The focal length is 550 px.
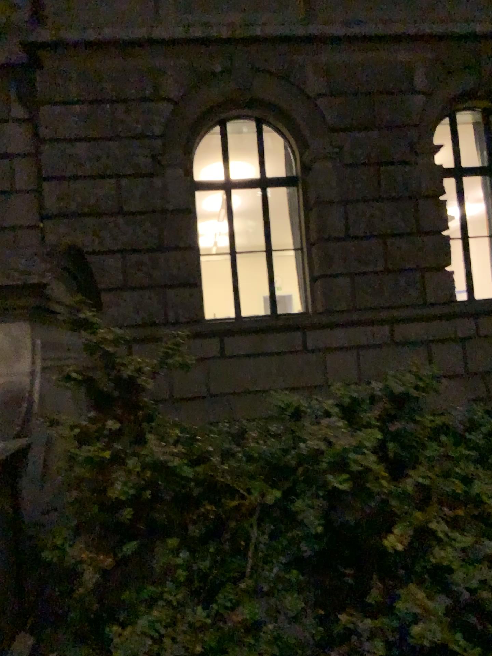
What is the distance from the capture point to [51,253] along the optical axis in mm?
3480

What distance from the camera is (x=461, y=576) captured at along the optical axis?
4.02 feet

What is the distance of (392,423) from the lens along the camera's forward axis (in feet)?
5.36

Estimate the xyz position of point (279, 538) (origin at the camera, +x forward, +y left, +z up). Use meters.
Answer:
(1.89, -0.12, -0.75)

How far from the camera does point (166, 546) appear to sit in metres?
1.85

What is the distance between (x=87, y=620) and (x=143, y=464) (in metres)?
1.15

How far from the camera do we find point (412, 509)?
4.71ft

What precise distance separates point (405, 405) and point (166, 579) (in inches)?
39.9

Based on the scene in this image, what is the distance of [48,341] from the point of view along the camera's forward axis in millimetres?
3738

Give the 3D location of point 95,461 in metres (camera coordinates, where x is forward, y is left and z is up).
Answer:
(1.74, 0.48, -0.44)

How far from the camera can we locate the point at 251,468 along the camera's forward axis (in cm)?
192

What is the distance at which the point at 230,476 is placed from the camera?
6.28 feet

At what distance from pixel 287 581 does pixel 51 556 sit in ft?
3.02

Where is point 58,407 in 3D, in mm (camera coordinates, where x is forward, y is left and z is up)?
(3895, 1321, -615)

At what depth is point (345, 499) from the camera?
1354mm
